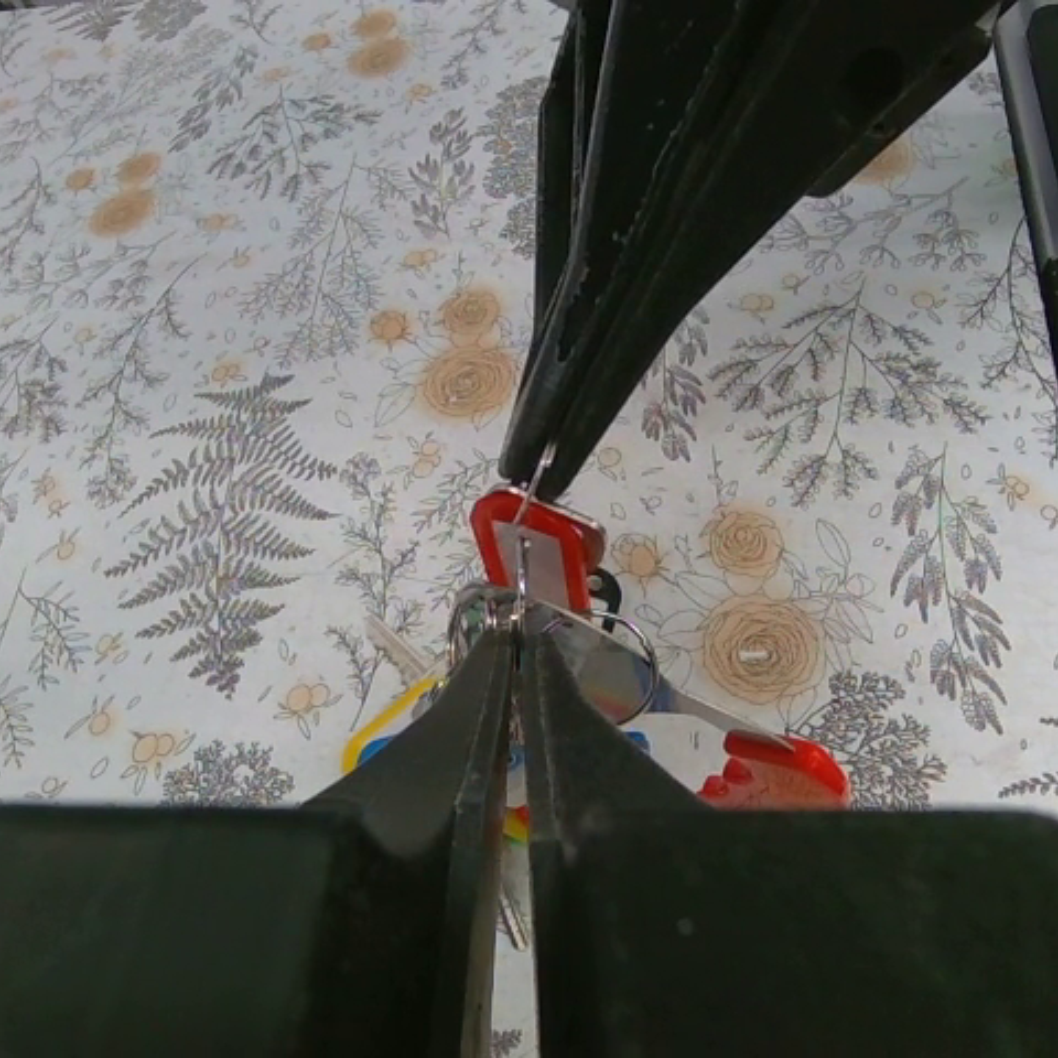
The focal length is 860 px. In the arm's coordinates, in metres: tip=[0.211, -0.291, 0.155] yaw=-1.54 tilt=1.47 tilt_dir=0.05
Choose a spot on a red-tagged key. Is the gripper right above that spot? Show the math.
Red-tagged key: pixel (565, 541)
Where the gripper would land: (603, 852)
Offset right in the image ≈ 0.011 m, ignoring height (the point only appears left of the landing spot because of the viewpoint)
Offset up in the image ≈ 0.017 m
Image right, in the arm's axes = (cos(yaw), sin(yaw)) = (cos(-1.54), sin(-1.54)) = (0.031, -1.000)
Image up, in the arm's axes = (-sin(yaw), cos(yaw)) = (1.000, 0.031)
Move = offset right × image right + offset up × image up = 0.011 × (0.031, -1.000) + 0.017 × (1.000, 0.031) = (0.017, -0.010) m
New position = tip + move = (0.211, -0.291) + (0.017, -0.010) = (0.228, -0.301) m
Distance to move = √(0.017² + (-0.010)²) = 0.01972 m
Lined up (within 0.02 m)? 0.01972 < 0.02, so yes
